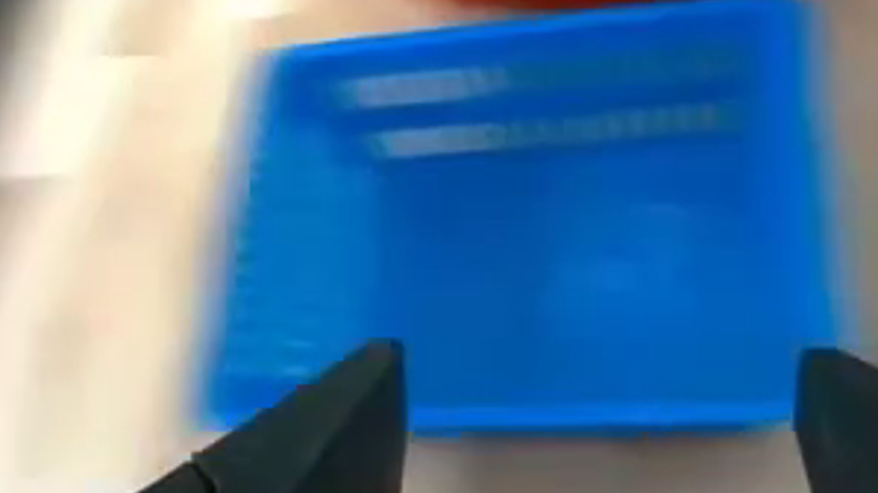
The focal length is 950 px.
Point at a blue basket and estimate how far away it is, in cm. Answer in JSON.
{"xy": [538, 206], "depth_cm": 29.0}
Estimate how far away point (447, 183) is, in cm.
30.2
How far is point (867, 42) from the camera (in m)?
0.299
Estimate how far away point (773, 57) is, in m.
0.250
